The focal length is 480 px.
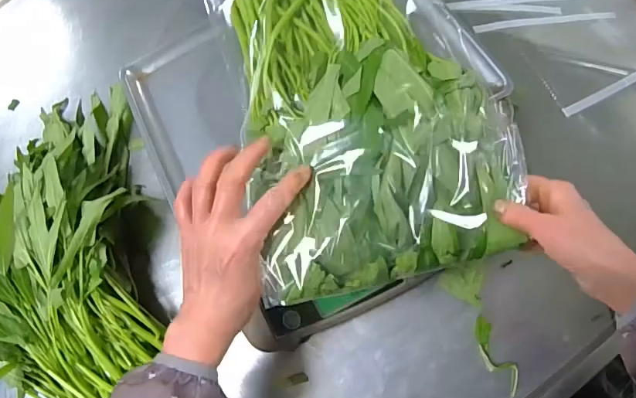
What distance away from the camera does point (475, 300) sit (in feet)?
1.555

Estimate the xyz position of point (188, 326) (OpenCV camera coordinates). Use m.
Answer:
(-0.096, 0.092, 0.330)

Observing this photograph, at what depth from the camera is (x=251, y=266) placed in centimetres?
32.8

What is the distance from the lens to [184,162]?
0.435m

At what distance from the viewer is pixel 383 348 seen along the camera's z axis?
18.56 inches

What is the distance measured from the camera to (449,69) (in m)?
0.390

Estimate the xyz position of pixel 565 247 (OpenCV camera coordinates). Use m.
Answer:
(0.176, 0.030, 0.304)

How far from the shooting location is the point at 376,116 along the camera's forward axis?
35.9cm

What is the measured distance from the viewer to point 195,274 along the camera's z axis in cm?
33.9

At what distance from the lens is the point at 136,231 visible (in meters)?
0.554

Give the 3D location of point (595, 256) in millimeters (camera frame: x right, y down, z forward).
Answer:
(191, 34, 285)

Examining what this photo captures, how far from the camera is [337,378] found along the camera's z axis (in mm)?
464
